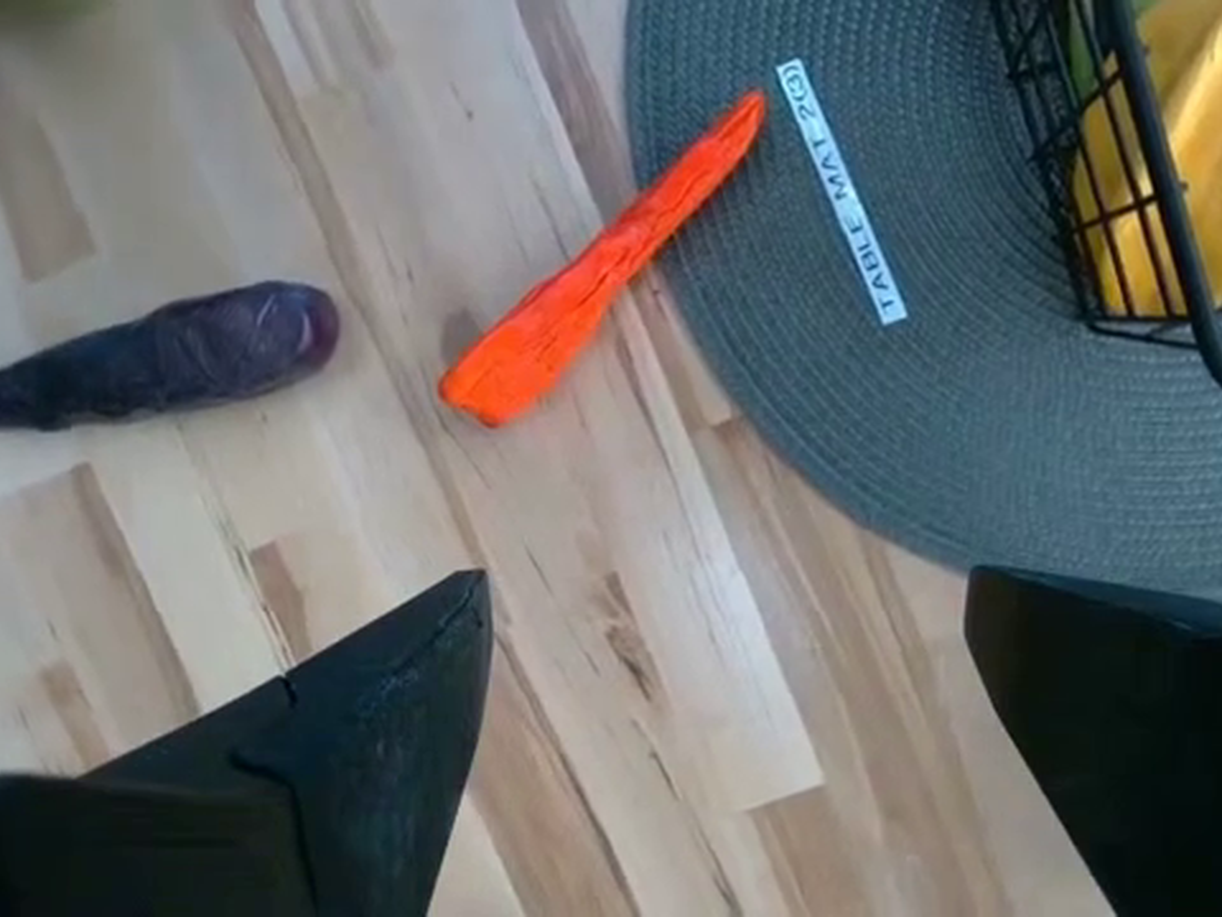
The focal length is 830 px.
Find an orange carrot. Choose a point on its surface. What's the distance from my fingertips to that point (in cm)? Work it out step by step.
Where the fingertips would meet: at (736, 599), depth ~ 10.9 cm
Orange carrot: at (604, 255), depth ~ 27.8 cm
Ahead = object depth - fingertip depth = 27.8 - 10.9 = 16.9 cm
Right of the fingertips ~ -2.8 cm
Down from the fingertips ~ -8.7 cm
Straight-line distance = sqrt(ahead**2 + right**2 + down**2) = sqrt(16.9**2 + (-2.8)**2 + (-8.7)**2) = 19.2 cm
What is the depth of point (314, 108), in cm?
30.0
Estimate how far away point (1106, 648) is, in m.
0.077
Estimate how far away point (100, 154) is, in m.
0.305
